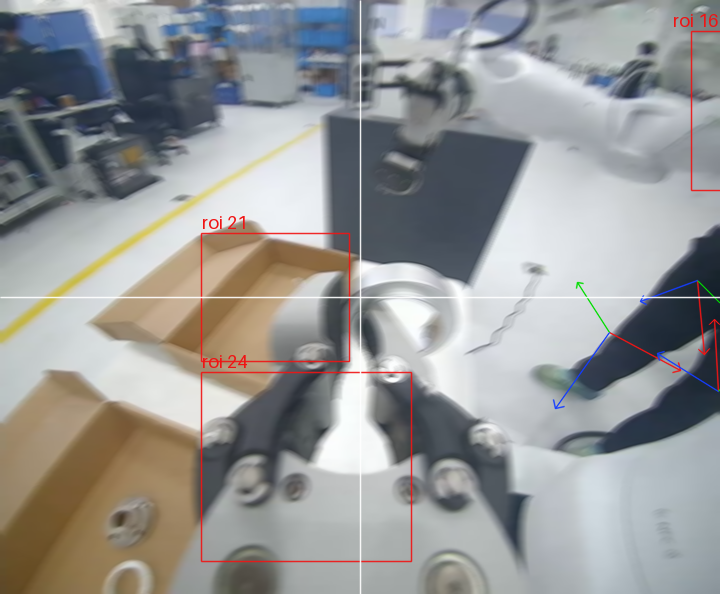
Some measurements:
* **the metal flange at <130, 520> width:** 2.3 in
